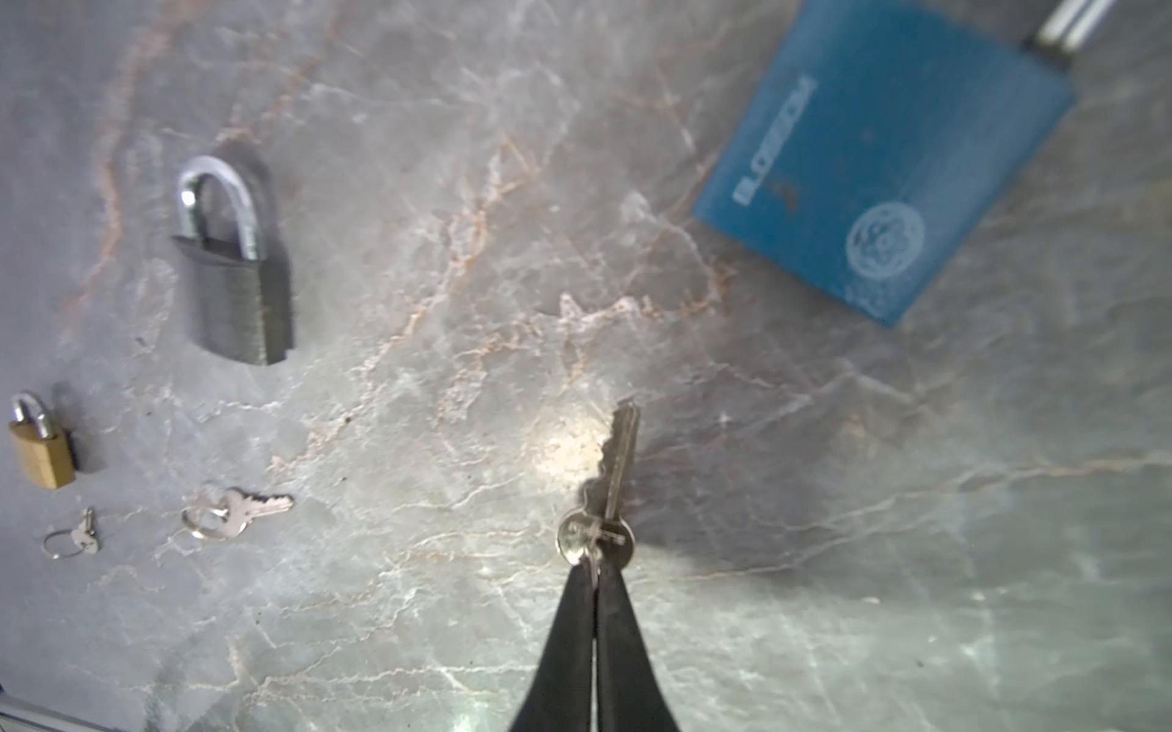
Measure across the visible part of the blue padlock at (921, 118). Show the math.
Real span ≈ 3.6 cm
Endpoints: (785, 40), (1015, 173)
Span in pixels = √((1015 − 785)² + (173 − 40)²) = 266 px
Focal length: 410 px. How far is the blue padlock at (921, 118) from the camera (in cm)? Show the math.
Distance = focal length × real span ÷ span in pixels = 410 × 3.6 ÷ 266 = 5.5 cm
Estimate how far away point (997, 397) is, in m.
0.074
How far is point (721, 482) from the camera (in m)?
0.095
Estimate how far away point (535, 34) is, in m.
0.081
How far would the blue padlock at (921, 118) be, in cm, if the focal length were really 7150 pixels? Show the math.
Distance = focal length × real span ÷ span in pixels = 7150 × 3.6 ÷ 266 = 96.8 cm
